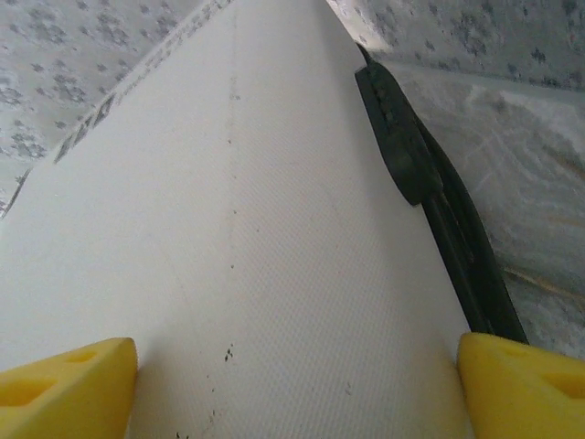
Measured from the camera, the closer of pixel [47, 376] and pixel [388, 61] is pixel [47, 376].
